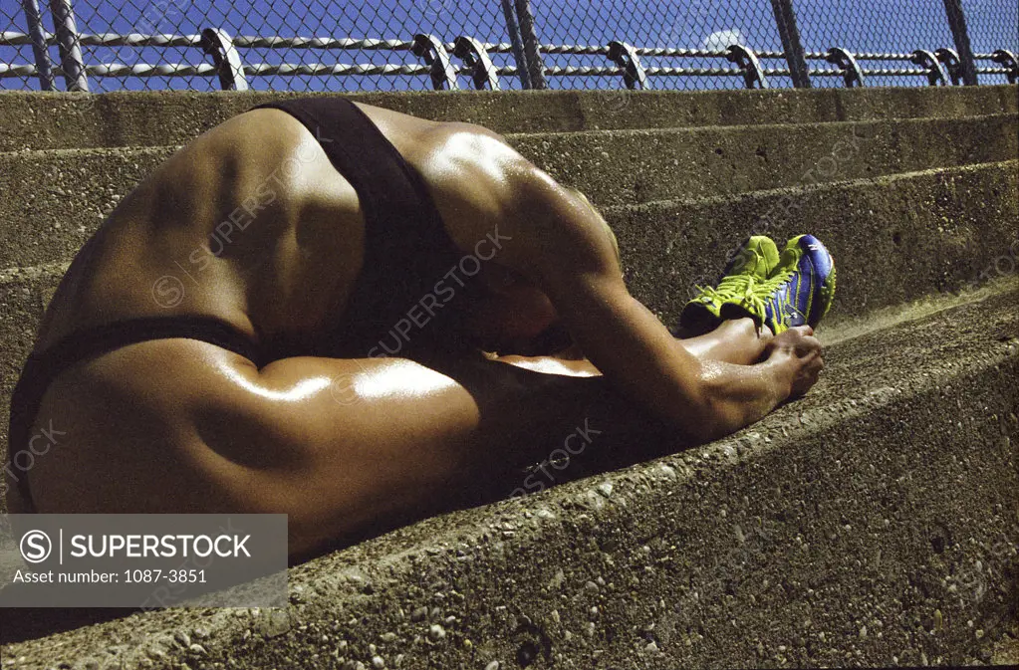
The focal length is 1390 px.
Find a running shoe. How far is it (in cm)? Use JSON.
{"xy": [791, 289], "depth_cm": 187.5}
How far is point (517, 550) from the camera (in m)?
1.220
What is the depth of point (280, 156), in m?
1.279
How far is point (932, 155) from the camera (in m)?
2.620
